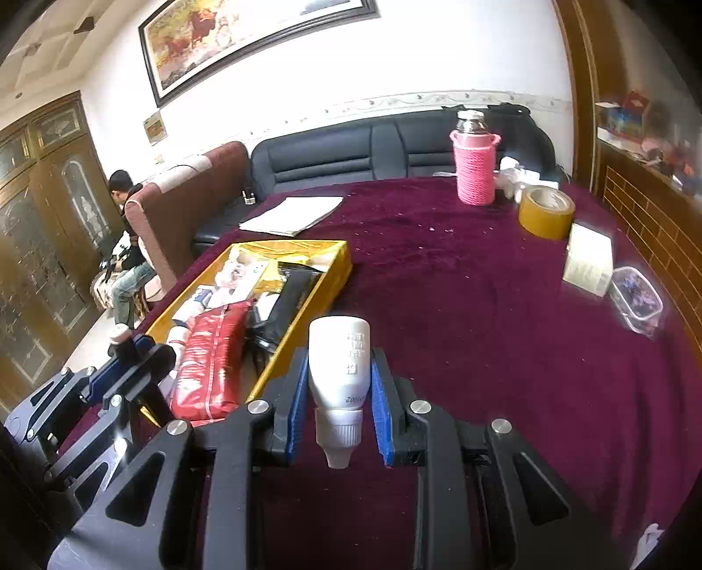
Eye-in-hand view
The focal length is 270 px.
**In this image, which is closer: the red pouch at pixel (211, 364) or the small white bottle at pixel (340, 364)?
(a) the red pouch
(b) the small white bottle**
(b)

**Could you check if the black pouch at pixel (290, 303) is closer to the camera than 100 millimeters?
(a) Yes
(b) No**
(b)

**Looking at this photo, is the yellow tape roll at pixel (546, 211) farther from the camera than the pink knitted bottle at pixel (475, 169)?
(a) Yes
(b) No**
(b)

**Estimate the camera's range to point (406, 394).
(a) 45 millimeters
(b) 163 millimeters
(c) 86 millimeters
(d) 309 millimeters**
(c)

**Which one is closer to the lens, point (542, 346) or point (419, 147), in this image?
(a) point (542, 346)
(b) point (419, 147)**
(a)

**Answer this for the image: point (449, 248) closer to the camera than point (213, 134)?
(a) Yes
(b) No**
(a)

**How far is point (316, 132) from where the picture was taken?
(a) 1384 millimeters
(b) 2873 millimeters**
(a)

